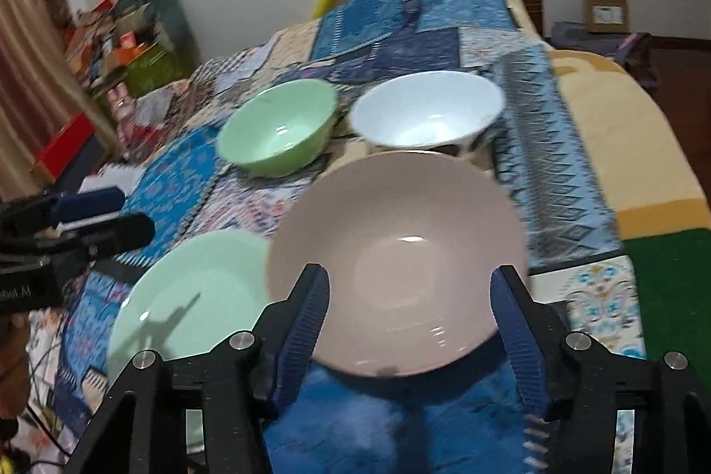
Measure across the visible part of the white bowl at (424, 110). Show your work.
True size ≈ 14.7 cm
Opposite edges: (349, 117), (504, 103)
Size in the image = √((504 - 349)² + (117 - 103)²) = 156 px
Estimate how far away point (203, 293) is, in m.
0.255
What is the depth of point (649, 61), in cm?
120.8
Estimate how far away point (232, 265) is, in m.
0.262
